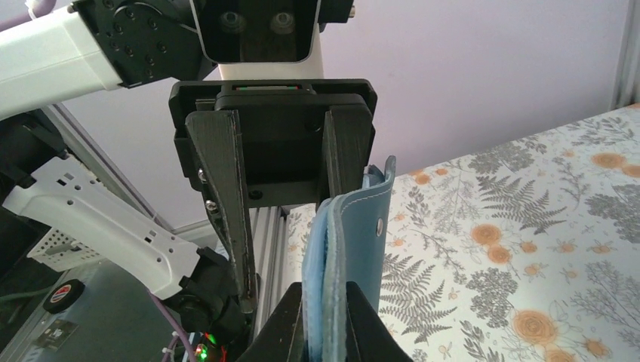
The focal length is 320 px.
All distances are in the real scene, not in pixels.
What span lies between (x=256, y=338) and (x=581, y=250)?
1.636 ft

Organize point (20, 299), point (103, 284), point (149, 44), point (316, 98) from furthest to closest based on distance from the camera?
point (20, 299) → point (103, 284) → point (149, 44) → point (316, 98)

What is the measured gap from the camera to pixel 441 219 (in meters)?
0.534

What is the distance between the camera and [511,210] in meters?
0.500

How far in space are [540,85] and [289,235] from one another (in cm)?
55.6

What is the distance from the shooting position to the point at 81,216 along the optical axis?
0.340m

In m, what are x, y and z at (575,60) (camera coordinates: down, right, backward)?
(-0.222, 0.458, -0.577)

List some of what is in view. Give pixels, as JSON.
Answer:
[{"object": "card holder", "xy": [343, 241]}]

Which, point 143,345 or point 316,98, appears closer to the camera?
point 316,98

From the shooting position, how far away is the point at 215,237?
0.715 meters

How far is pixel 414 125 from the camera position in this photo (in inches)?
25.32

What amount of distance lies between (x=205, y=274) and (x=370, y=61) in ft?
1.424

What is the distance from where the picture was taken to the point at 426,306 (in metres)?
0.428

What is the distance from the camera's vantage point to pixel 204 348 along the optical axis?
47.1 cm

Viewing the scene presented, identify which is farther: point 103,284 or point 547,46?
point 103,284

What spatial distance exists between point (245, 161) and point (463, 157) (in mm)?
575

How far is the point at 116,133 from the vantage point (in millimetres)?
638

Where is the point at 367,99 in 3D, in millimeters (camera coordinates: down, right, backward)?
(-44, 24, -167)
